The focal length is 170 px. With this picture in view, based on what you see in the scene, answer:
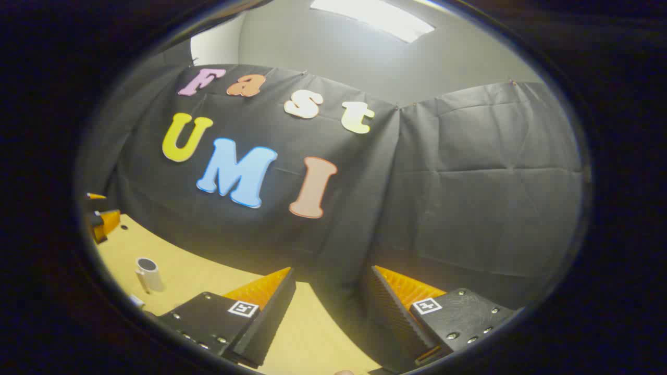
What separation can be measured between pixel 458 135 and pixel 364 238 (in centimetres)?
71.1

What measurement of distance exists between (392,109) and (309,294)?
4.437 ft

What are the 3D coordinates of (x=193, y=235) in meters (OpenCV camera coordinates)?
(-0.660, 0.234, 0.556)

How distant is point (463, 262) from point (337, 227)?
572mm

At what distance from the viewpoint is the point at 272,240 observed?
2.251ft

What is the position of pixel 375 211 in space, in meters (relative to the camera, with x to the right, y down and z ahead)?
(0.213, 0.111, 0.832)

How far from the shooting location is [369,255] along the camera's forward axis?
0.779 m

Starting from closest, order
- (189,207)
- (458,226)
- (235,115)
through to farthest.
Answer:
(458,226)
(189,207)
(235,115)

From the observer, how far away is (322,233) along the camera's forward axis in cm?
76.4

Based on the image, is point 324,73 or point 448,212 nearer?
point 448,212

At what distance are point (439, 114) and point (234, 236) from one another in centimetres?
119.5

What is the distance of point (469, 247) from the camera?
35.9 centimetres

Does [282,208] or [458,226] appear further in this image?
[282,208]

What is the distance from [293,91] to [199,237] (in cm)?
103.2

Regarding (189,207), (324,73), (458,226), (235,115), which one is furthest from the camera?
(324,73)

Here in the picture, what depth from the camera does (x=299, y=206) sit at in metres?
0.722

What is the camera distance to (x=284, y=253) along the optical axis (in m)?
0.695

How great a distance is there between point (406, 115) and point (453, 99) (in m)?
0.385

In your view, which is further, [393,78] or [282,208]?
[393,78]

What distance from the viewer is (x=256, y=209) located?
67.6 centimetres

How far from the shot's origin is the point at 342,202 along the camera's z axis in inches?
31.67

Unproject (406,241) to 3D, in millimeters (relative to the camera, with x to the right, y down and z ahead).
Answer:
(296, 230, 609)

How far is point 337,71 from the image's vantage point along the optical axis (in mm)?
934
